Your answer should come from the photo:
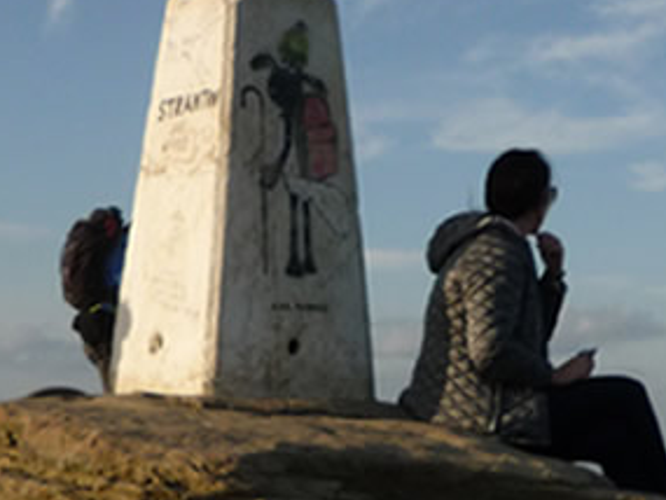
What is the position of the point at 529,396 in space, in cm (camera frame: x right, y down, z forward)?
(86, 64, 640)

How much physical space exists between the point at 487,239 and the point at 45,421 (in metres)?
2.07

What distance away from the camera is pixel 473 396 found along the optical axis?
6.43 meters

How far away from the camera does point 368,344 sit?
817 cm

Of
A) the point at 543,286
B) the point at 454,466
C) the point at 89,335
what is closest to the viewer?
the point at 454,466

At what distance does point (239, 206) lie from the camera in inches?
298

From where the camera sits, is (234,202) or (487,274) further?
(234,202)

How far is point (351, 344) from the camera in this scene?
317 inches

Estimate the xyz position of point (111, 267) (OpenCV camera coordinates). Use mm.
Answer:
(-1476, 116, 9416)

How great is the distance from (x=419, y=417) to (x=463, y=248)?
2.95 ft

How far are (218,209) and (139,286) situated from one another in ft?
2.60

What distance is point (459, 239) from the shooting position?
6481 millimetres

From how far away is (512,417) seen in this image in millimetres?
6393

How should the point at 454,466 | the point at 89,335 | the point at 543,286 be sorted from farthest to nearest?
the point at 89,335 → the point at 543,286 → the point at 454,466

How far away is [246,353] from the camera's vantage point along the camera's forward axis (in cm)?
756

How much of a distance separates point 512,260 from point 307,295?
179cm

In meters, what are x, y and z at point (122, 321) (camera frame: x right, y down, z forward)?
(-1.21, 0.41, 8.14)

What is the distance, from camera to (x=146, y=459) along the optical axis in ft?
17.4

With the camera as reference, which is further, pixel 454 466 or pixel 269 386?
pixel 269 386

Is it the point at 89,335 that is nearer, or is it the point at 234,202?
the point at 234,202

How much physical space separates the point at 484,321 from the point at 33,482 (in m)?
2.03

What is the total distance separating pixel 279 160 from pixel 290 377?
46.5 inches

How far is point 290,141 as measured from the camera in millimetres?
7831
